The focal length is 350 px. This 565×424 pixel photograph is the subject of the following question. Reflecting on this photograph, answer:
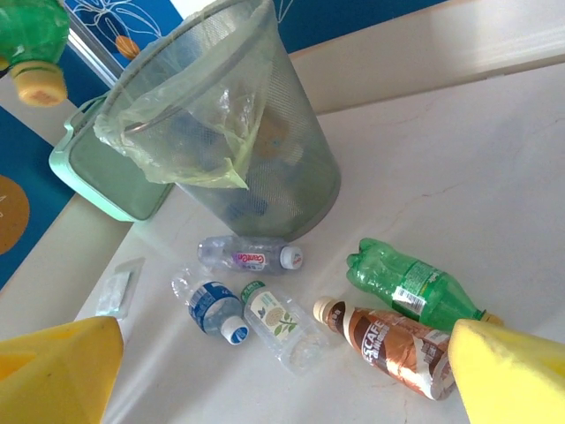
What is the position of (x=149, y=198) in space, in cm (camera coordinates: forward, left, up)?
(78.2, 29.6, 3.1)

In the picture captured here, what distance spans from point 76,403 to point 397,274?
33.3 cm

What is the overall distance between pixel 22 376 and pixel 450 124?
58.4 cm

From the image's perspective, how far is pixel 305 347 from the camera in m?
0.383

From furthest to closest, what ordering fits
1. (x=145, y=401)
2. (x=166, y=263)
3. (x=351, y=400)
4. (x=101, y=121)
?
1. (x=166, y=263)
2. (x=145, y=401)
3. (x=101, y=121)
4. (x=351, y=400)

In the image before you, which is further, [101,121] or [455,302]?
[101,121]

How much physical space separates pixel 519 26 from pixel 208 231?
0.596 metres

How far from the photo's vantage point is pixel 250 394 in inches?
16.65

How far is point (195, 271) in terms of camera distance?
0.579m

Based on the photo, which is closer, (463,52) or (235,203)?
(235,203)

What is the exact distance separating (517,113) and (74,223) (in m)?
0.861

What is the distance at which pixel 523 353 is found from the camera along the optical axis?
0.072 m

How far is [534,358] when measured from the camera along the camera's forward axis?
70mm

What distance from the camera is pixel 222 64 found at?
331 mm

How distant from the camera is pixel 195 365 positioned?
1.605 ft

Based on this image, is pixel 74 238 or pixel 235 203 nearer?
pixel 235 203

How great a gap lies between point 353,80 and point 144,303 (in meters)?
0.568

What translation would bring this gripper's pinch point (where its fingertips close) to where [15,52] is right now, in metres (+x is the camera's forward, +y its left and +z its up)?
(0.154, 0.192, 0.148)

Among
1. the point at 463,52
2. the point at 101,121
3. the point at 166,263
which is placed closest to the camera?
the point at 101,121

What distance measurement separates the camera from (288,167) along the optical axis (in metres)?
0.448

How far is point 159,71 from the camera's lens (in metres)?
0.530

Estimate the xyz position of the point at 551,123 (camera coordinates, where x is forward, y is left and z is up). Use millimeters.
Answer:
(447, -352, 115)

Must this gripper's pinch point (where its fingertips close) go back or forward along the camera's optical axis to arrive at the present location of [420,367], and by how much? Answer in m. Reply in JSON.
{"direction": "forward", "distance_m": 0.203}

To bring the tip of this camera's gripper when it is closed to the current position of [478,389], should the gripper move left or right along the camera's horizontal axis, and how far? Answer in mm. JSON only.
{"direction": "right", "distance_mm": 46}

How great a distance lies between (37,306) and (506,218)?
84.0cm

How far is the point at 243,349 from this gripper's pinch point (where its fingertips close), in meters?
0.406

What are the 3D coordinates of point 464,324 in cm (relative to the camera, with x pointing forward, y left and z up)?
(8.8, -4.7, -2.9)
